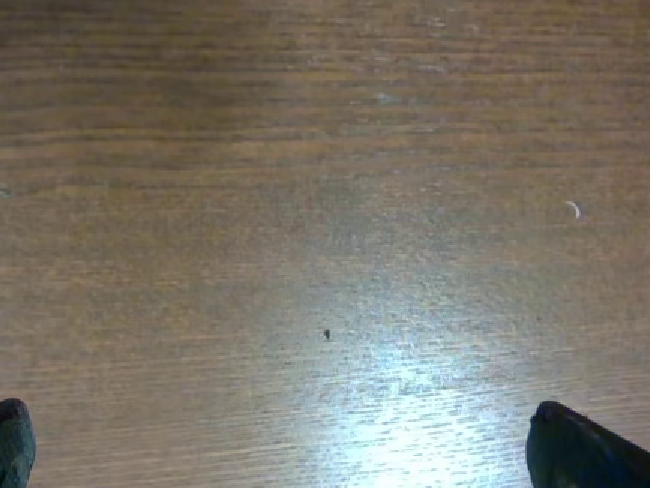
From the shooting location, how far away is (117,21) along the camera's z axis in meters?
0.139

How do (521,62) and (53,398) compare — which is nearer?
(53,398)

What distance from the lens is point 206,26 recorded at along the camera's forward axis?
146 mm

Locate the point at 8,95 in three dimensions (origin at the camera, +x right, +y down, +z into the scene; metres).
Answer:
(-0.094, -0.044, 0.135)

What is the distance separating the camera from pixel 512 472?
0.708ft

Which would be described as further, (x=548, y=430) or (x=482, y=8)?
(x=482, y=8)

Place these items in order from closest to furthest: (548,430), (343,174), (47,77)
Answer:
1. (548,430)
2. (47,77)
3. (343,174)

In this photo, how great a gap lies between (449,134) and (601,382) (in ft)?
0.421

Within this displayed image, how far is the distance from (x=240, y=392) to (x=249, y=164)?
8.2cm

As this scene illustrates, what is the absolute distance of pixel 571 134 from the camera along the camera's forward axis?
188mm

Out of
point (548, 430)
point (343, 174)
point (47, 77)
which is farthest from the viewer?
point (343, 174)

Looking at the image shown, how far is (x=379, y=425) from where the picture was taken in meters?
0.193

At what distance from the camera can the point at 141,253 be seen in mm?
155

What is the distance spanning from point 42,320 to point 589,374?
214 mm

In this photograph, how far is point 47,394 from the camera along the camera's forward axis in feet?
0.511

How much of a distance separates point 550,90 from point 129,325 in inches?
6.64

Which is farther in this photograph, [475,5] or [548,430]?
[475,5]

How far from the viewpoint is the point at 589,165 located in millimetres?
193

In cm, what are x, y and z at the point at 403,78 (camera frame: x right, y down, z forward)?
(2.5, -5.5, 16.7)

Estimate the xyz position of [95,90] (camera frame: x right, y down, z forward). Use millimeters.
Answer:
(-70, -47, 141)

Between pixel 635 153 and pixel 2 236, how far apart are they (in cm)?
22.7

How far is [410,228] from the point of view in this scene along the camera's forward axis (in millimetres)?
179
